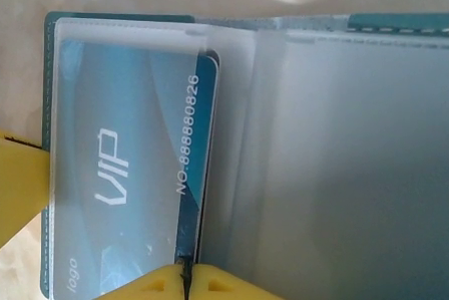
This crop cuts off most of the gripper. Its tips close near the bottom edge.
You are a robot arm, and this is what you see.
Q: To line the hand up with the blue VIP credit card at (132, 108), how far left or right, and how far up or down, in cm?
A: 1.5 cm to the left; 3.3 cm up.
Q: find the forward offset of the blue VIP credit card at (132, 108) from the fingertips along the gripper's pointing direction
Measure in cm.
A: Around 3.1 cm.
